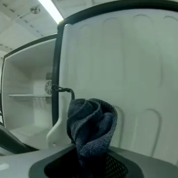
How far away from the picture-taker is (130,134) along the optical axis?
114 millimetres

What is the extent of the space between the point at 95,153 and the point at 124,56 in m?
0.147

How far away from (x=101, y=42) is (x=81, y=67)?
0.063 meters

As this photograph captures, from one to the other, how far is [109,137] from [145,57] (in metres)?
0.133

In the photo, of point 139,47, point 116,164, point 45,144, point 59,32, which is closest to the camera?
point 116,164

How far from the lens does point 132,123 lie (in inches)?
4.54

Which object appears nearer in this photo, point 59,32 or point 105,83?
point 105,83

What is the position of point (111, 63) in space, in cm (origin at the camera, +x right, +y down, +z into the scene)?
(3.9, -4.5, 14.0)

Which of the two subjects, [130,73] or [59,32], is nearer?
[130,73]

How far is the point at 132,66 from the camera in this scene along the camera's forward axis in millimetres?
126

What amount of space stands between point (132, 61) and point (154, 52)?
41 mm

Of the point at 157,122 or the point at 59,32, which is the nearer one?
the point at 157,122

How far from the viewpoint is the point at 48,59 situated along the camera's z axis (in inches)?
15.77

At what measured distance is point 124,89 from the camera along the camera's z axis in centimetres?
12.8

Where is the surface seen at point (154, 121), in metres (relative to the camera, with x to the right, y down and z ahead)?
(0.106, 0.047, 0.102)

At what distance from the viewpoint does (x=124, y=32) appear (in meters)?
0.136

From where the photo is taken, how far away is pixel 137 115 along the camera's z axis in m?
0.115

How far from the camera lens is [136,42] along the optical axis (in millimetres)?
126

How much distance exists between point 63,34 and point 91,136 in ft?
0.703

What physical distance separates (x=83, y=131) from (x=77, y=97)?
0.083 m

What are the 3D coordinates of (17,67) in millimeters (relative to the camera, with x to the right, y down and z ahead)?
(-424, -146, 399)

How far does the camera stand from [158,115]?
101 millimetres

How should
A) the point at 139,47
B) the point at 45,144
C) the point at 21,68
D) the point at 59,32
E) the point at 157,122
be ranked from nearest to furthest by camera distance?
the point at 157,122 → the point at 139,47 → the point at 59,32 → the point at 45,144 → the point at 21,68
